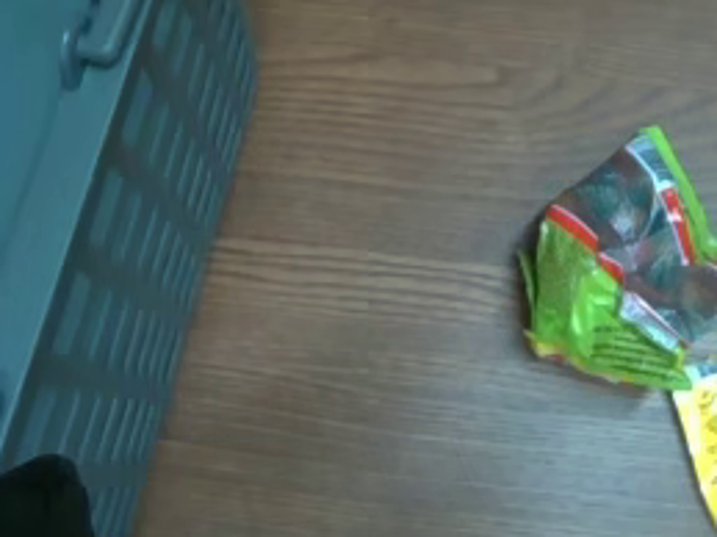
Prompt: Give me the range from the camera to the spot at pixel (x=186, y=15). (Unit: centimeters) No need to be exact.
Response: Roughly 35 cm

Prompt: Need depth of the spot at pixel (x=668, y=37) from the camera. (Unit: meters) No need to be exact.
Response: Roughly 0.53 m

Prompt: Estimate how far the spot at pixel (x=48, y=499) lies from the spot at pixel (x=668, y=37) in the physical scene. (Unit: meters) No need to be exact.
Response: Roughly 0.51 m

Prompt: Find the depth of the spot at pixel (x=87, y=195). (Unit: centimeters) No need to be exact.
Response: Roughly 26 cm

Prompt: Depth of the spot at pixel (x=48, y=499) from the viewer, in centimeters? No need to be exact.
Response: Roughly 10 cm

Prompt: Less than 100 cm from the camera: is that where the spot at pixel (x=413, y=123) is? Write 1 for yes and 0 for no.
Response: 1

